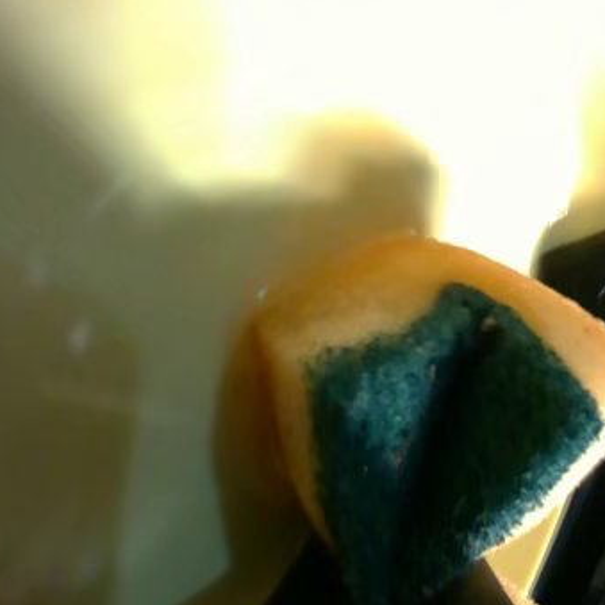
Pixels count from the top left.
narrower than 20 mm, the sponge at (459, 391)?
a) Yes
b) No
b) No
